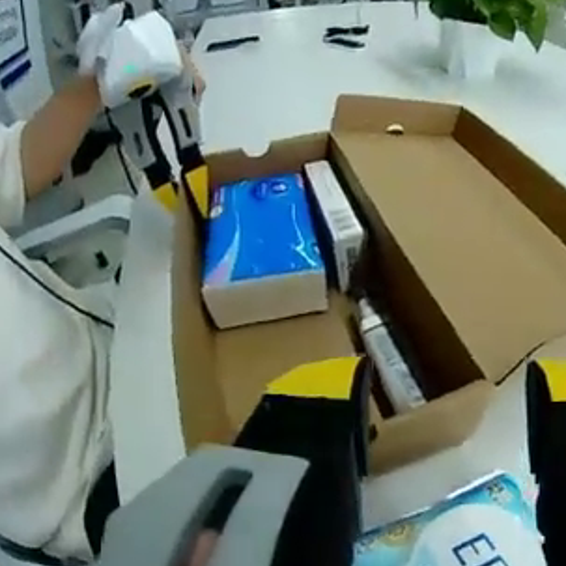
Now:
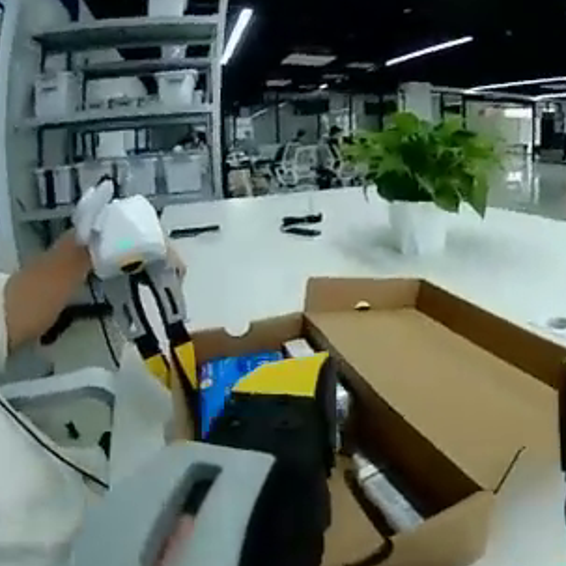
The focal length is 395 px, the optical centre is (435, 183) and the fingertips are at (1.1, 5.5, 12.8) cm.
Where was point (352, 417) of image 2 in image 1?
[364, 257]
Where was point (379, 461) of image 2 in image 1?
[384, 313]
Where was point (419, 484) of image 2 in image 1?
[422, 348]
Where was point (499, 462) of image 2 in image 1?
[507, 359]
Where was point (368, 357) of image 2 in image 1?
[392, 192]
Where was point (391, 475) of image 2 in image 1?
[394, 330]
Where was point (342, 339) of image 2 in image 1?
[367, 165]
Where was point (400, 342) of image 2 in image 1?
[430, 174]
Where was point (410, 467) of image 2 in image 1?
[415, 325]
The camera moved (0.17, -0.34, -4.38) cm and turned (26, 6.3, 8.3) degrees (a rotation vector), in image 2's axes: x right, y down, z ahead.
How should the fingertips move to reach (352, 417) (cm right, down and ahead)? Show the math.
Match in image 1: (364, 257)
Lens distortion: too large to triangulate
Depth by eye: about 29.0 cm
Right of the camera: about -7.2 cm
Down from the camera: about 20.1 cm
From the fingertips = (right, down, depth) - fingertips = (-7.2, 20.1, 29.0) - (1.1, 5.5, 12.8) = (-8.3, 14.6, 16.2) cm
Would the fingertips close on that exact spot? no
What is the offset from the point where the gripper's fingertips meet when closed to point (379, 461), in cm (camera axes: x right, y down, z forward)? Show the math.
Match in image 1: (384, 313)
Lens distortion: too large to triangulate
Depth by eye: about 24.7 cm
Right of the camera: about -4.4 cm
Down from the camera: about 21.5 cm
From the fingertips = (right, down, depth) - fingertips = (-4.4, 21.5, 24.7) - (1.1, 5.5, 12.8) = (-5.5, 16.0, 11.9) cm
Would the fingertips close on that exact spot? no
